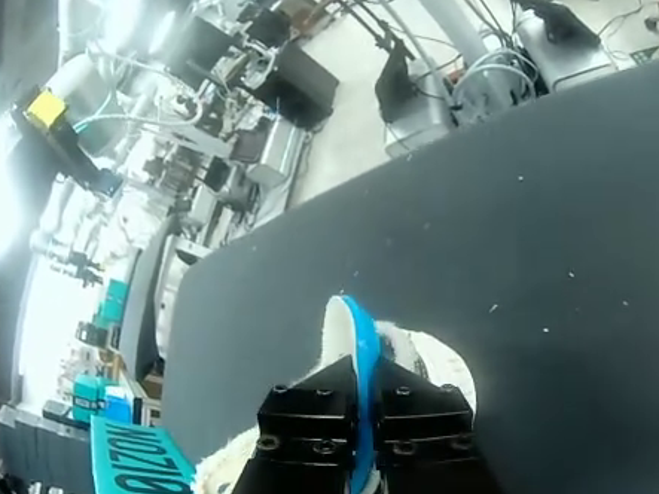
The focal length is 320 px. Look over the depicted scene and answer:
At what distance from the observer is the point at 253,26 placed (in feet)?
9.794

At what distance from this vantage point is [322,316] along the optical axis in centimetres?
25.0

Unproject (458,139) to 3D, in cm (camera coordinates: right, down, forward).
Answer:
(9.4, -8.0, 20.8)

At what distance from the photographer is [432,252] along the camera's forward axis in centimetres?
19.3

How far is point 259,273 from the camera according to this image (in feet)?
1.182

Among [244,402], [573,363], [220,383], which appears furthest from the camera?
[220,383]

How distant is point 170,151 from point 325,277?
3.409 metres

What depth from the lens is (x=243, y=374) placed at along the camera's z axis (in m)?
0.313

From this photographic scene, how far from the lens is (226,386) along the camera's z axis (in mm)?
333

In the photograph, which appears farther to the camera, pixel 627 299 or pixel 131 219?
pixel 131 219

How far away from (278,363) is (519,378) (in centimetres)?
20.7

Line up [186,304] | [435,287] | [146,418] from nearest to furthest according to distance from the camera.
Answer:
[435,287] < [186,304] < [146,418]

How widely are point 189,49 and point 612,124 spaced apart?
2.217 m

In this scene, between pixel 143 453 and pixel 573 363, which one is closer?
pixel 573 363

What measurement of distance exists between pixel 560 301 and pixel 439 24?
0.856 meters

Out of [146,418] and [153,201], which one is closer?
[146,418]

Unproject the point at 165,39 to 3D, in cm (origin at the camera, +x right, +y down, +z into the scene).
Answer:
(-248.8, -299.0, 339.2)

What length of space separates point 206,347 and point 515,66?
1016mm

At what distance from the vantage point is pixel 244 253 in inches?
16.28

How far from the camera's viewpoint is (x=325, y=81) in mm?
2019

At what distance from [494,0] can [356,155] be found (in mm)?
1290

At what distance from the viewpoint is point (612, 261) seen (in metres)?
0.105

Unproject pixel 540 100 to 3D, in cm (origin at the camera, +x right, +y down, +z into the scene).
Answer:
(14.2, -10.1, 16.2)
